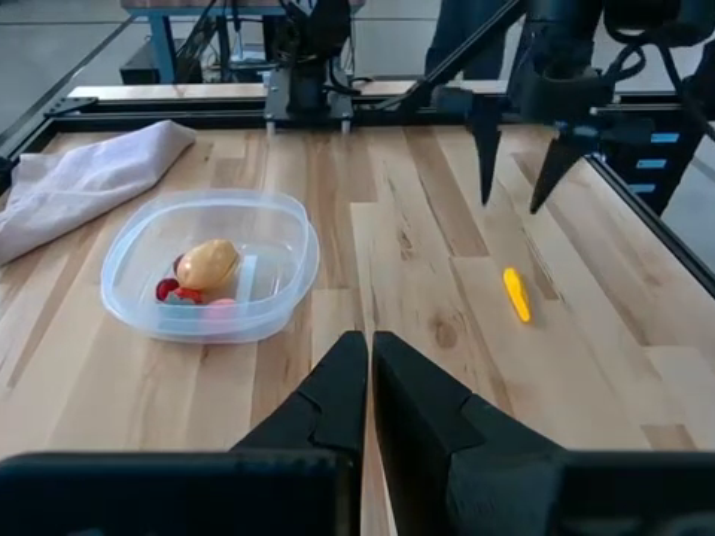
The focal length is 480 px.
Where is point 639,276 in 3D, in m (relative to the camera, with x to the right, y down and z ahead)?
(0.267, 0.008, 0.469)

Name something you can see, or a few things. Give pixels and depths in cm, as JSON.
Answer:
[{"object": "beige potato", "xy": [207, 264], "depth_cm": 40.0}]

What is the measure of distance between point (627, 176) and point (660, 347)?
48.7 centimetres

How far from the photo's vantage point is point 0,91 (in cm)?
307.8

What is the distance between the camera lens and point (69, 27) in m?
4.170

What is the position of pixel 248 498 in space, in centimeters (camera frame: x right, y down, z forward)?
(-0.8, 1.7, 3.5)

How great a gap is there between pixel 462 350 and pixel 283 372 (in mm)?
143

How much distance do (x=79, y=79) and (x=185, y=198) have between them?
11.251 feet

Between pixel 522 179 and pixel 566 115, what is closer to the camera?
pixel 566 115

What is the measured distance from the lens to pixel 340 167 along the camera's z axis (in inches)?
24.18

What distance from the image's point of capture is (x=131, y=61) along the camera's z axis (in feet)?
6.257

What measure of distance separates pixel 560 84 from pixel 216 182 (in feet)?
1.259

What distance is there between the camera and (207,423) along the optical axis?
329 millimetres

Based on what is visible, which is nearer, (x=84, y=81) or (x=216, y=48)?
(x=216, y=48)

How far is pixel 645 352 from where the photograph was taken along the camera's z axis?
0.396m

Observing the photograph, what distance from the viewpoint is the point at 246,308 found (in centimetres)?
38.1

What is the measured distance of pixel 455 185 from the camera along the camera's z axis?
588 millimetres

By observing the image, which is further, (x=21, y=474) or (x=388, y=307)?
(x=388, y=307)
